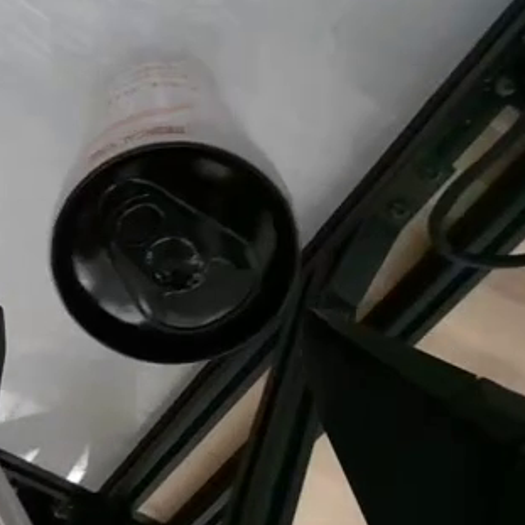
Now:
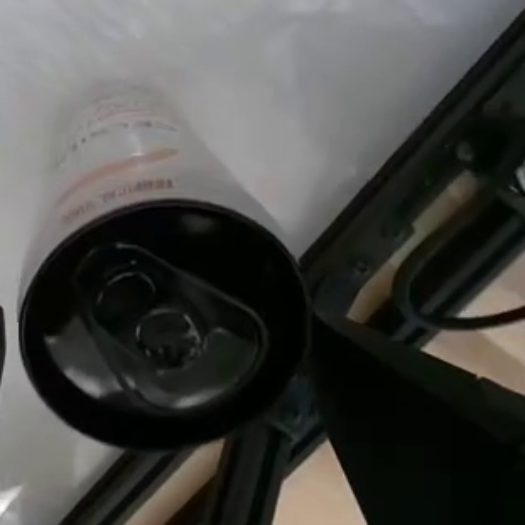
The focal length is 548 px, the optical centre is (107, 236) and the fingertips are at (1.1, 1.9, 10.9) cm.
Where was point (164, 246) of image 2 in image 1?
[172, 182]
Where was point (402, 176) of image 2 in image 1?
[441, 117]
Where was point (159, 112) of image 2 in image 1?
[190, 74]
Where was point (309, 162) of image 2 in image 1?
[347, 113]
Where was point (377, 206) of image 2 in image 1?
[416, 149]
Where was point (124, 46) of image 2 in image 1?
[162, 15]
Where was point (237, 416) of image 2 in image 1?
[238, 334]
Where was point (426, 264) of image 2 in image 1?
[472, 203]
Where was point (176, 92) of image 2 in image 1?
[212, 56]
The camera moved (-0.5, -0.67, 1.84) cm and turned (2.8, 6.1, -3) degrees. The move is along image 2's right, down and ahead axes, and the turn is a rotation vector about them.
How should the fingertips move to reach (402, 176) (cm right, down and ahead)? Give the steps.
Match in image 1: (441, 117)
Lens distortion: small
With the camera's turn undone = (441, 117) rotated by (-2.8, -6.1, 3) degrees = (368, 166)
Parallax in x = 368 - 402 = -34 px
Pixels from centre = 368 - 107 = 261 px
Depth = (focal length · move right - pixels from centre · move ahead) / parallax = (548 · (-0.5) - 261 · 1.84) / (-34) = (-274 - 480.24) / (-34) = -754.24 / (-34) = 22.2 cm
Right of the camera ≈ 12.1 cm
Down from the camera ≈ -2.5 cm
From the fingertips = (right, down, depth) - fingertips = (12.1, -2.5, 22.2) - (1.1, 1.9, 10.9) = (11.0, -4.4, 11.3) cm
Between the fingers? no
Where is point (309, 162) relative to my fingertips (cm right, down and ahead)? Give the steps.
Match in image 1: (347, 113)
Lens distortion: small
With the camera's turn undone = (347, 113) rotated by (-2.8, -6.1, 3) degrees = (284, 156)
Parallax in x = 284 - 309 = -25 px
Pixels from centre = 284 - 107 = 177 px
Depth = (focal length · move right - pixels from centre · move ahead) / parallax = (548 · (-0.5) - 177 · 1.84) / (-25) = (-274 - 325.68) / (-25) = -599.68 / (-25) = 24.0 cm
Right of the camera = (x - centre x) · depth / focal length = (309 - 107) · 24.0 / 548 = 8.8 cm
Down from the camera = (y - centre y) · depth / focal length = (162 - 236) · 24.0 / 548 = -3.2 cm
From the fingertips = (right, down, depth) - fingertips = (8.8, -3.2, 24.0) - (1.1, 1.9, 10.9) = (7.7, -5.1, 13.1) cm
Between the fingers? no
